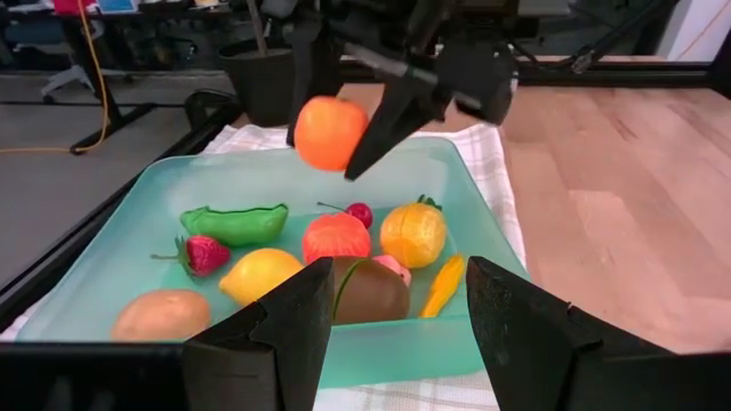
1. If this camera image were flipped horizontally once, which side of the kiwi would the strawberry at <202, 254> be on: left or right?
Right.
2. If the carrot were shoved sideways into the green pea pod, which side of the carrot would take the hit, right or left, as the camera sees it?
Left.
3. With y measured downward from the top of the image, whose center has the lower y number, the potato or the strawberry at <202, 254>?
The strawberry.
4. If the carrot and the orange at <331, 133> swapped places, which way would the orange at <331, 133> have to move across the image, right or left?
Right.
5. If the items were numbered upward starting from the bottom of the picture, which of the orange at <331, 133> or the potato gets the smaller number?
The potato.
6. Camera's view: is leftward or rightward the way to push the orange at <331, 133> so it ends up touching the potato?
Leftward.
